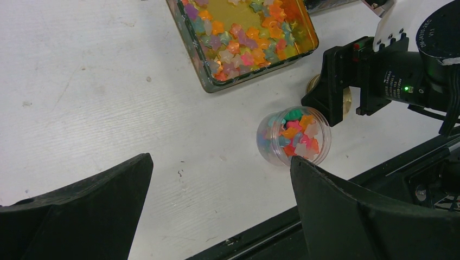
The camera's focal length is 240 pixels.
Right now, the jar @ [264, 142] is 18.6 cm from the gripper tips.
